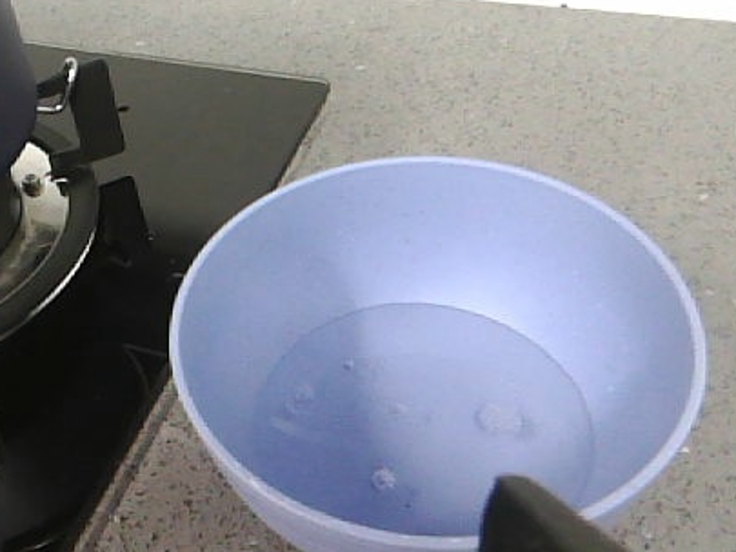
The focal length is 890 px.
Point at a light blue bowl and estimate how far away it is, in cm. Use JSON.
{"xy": [409, 331], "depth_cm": 32.6}
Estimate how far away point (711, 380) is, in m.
0.32
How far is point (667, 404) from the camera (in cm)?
23.5
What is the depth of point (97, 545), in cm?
29.7
